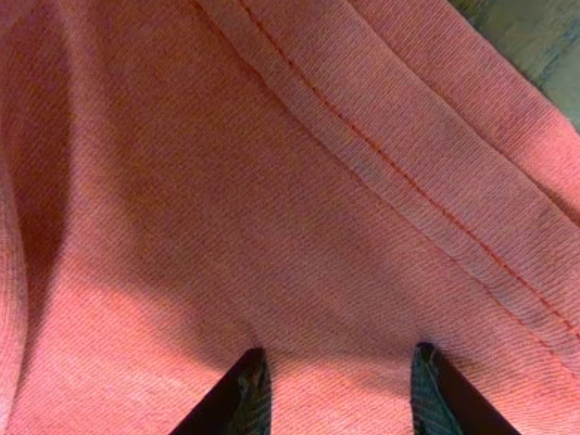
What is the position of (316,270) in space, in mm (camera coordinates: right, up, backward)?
(5, -10, -88)

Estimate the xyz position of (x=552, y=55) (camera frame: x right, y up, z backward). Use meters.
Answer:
(0.040, 0.025, -0.069)

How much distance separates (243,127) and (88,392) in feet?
0.233

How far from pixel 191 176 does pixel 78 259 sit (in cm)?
3.1

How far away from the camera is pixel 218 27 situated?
0.078 meters

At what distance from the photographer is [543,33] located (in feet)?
0.224

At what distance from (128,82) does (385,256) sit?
0.054 m

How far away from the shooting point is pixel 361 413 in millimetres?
95

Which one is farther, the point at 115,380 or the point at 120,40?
the point at 115,380

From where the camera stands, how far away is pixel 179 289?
9.7cm

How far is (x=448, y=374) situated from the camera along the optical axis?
0.077m

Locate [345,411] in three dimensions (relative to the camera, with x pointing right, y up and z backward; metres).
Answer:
(0.011, -0.039, -0.096)

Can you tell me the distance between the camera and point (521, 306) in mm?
80

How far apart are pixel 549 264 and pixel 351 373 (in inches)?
1.65

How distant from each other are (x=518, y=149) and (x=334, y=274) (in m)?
0.038

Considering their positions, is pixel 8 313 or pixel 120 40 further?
pixel 8 313

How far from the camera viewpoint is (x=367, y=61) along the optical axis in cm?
7.4

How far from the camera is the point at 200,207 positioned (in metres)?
0.090

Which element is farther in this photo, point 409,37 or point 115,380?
point 115,380

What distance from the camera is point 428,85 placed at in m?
0.075
